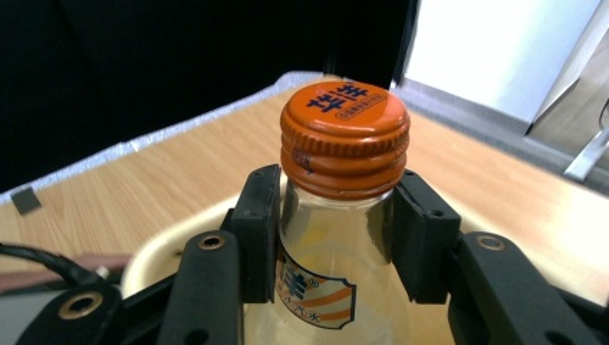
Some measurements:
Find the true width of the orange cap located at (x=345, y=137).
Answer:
3 centimeters
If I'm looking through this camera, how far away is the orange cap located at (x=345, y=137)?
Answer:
7 centimeters
